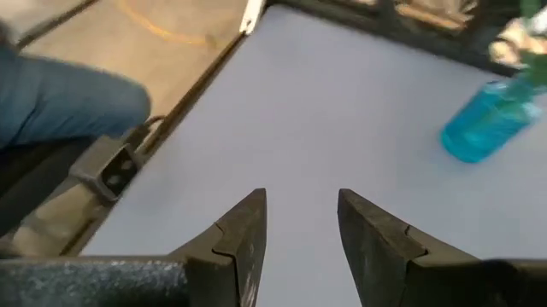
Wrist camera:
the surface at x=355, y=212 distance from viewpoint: 8.4 centimetres
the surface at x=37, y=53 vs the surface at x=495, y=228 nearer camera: The surface at x=495, y=228
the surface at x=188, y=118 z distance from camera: 33.9 centimetres
